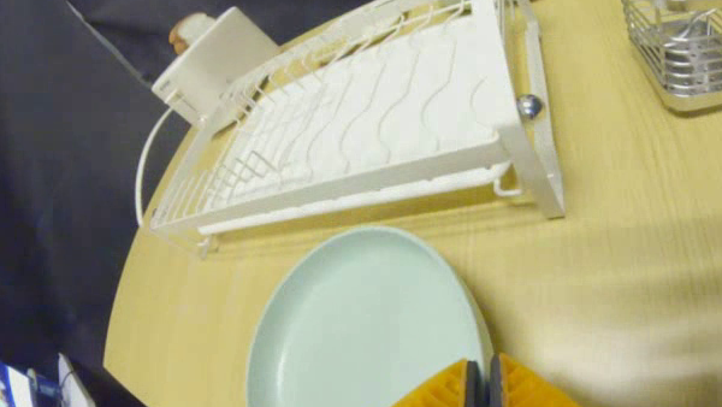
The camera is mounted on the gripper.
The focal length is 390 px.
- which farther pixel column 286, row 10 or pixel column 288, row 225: pixel column 286, row 10
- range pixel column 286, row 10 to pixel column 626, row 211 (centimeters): 86.7
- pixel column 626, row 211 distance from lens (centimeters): 17.2
